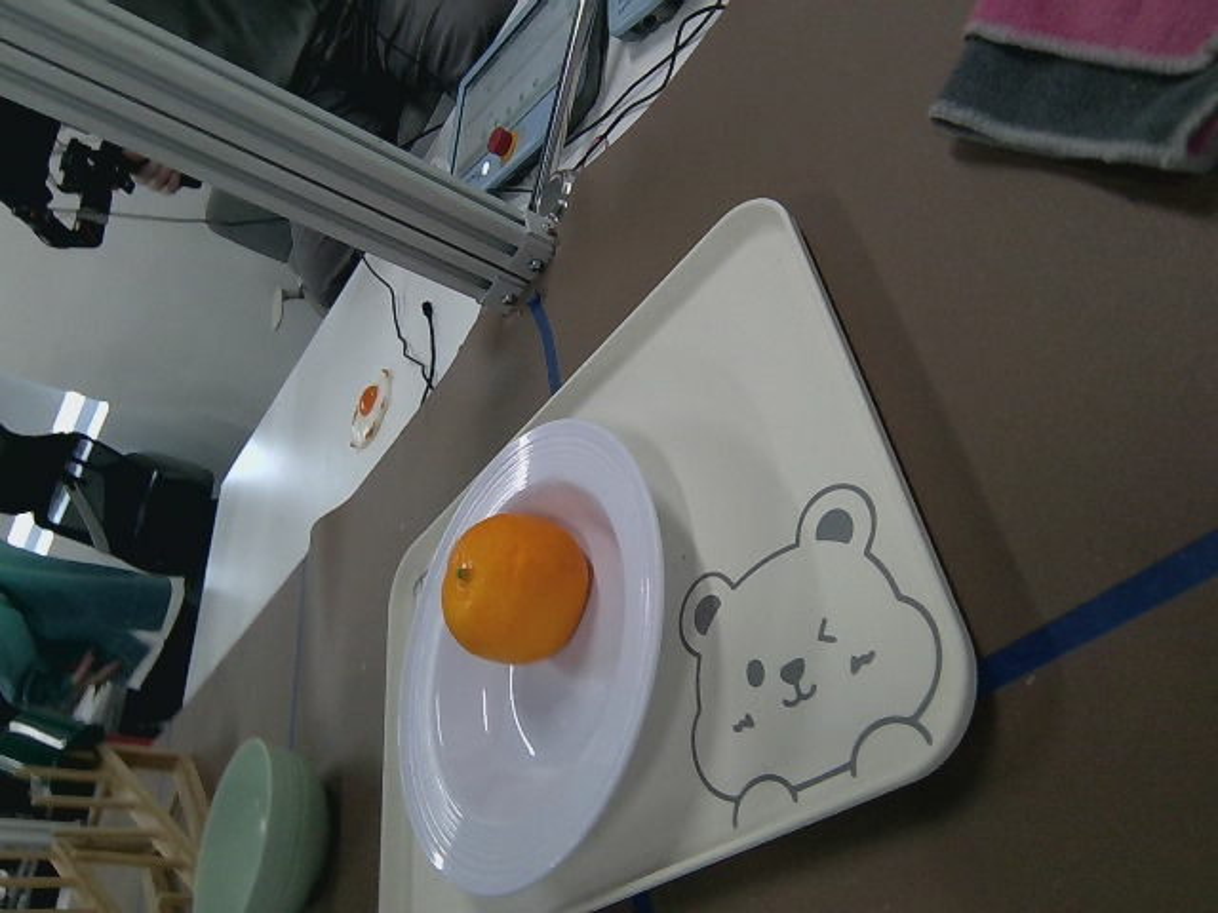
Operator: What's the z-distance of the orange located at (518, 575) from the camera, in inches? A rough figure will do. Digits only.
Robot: 16
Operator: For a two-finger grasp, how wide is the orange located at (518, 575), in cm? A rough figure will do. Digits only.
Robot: 7
